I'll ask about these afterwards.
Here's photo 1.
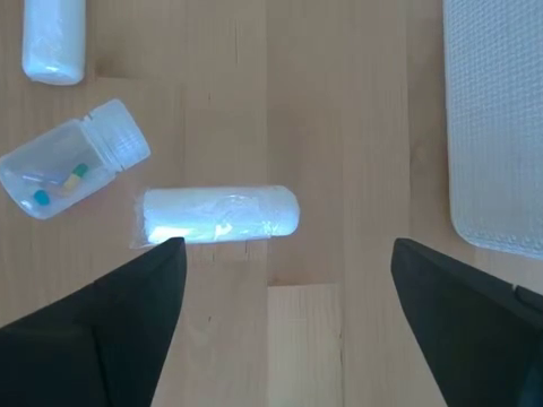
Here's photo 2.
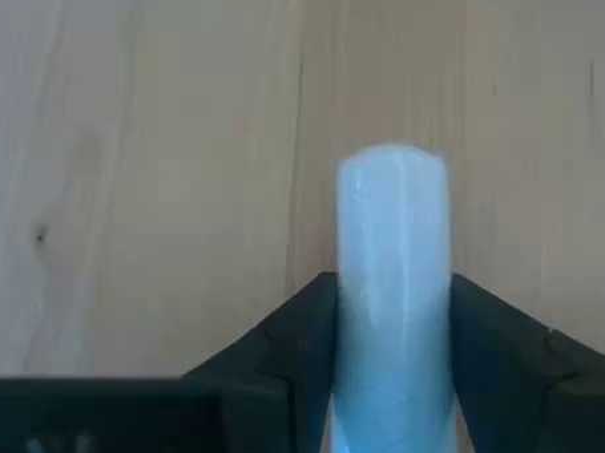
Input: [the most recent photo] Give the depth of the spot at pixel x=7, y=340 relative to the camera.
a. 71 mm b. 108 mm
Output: b
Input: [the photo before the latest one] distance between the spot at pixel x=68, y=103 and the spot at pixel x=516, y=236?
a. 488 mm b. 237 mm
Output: b
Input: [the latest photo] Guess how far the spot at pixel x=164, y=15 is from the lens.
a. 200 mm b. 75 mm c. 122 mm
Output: c
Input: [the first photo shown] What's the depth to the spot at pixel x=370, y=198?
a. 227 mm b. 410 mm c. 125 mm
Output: a
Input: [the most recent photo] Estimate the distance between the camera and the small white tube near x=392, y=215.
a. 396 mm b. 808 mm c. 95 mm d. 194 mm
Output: c
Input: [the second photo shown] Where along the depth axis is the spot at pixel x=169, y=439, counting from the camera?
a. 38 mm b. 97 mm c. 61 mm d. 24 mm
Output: a
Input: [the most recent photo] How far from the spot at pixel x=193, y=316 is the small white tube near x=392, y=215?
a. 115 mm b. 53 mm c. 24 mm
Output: b
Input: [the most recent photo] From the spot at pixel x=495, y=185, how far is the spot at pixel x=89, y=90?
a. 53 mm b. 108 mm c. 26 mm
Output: b
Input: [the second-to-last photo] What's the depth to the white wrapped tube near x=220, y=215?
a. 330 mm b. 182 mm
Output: b
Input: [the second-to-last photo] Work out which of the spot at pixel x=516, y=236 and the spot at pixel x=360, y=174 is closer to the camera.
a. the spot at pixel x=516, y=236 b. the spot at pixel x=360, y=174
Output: a
